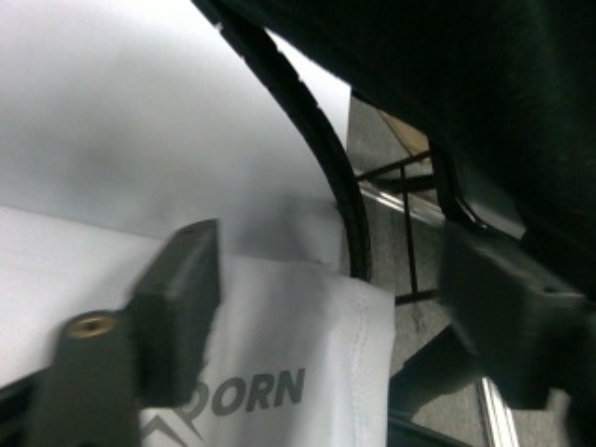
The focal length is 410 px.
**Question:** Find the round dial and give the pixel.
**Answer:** There isn't a round dial in this view.

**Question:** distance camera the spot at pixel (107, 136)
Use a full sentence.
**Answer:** The camera sees the spot at pixel (107, 136) at a depth of 13.9cm.

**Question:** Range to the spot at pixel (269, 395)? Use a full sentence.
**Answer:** The camera depth at the spot at pixel (269, 395) is 11.8cm.

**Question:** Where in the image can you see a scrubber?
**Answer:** No scrubber in view, so I can't say.

